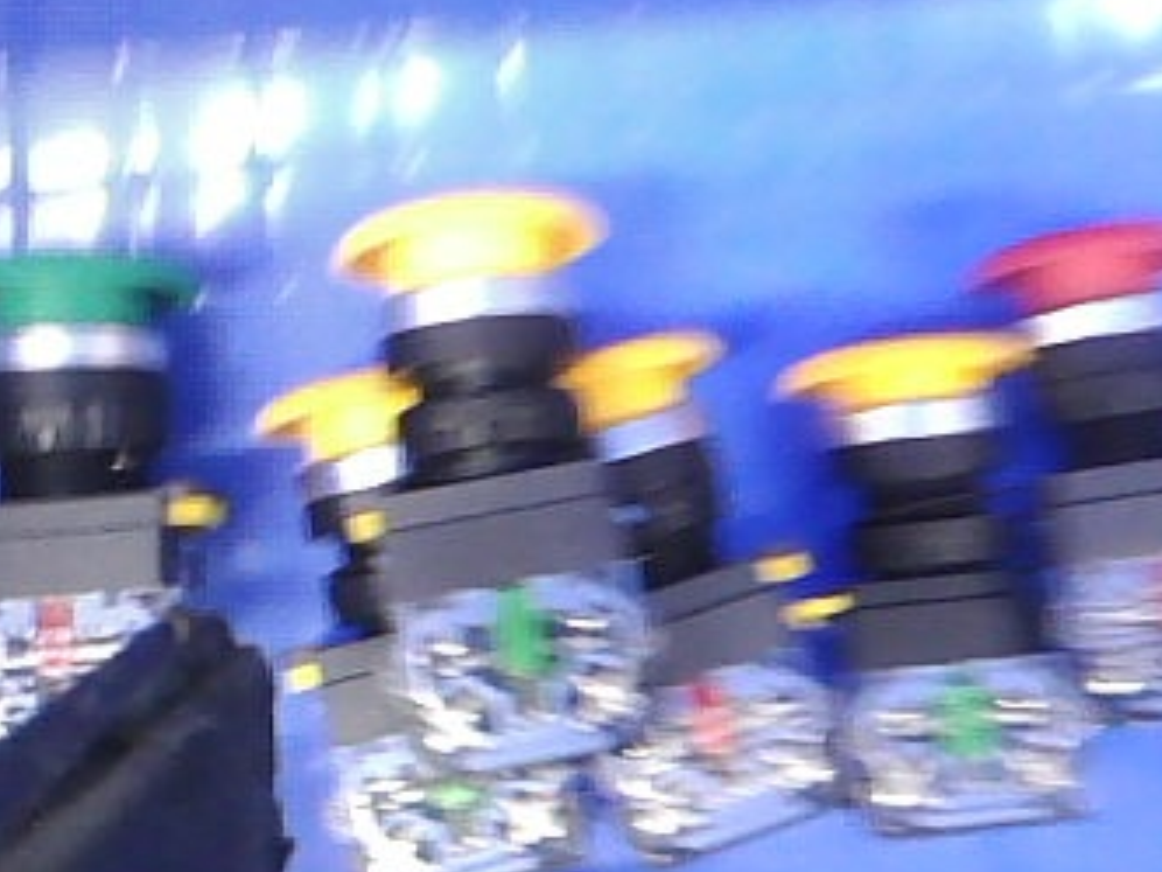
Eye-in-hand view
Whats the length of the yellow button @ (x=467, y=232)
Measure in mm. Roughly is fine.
About 39 mm.
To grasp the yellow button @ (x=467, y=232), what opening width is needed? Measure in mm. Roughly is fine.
About 12 mm.
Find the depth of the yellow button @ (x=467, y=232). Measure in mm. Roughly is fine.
About 241 mm.
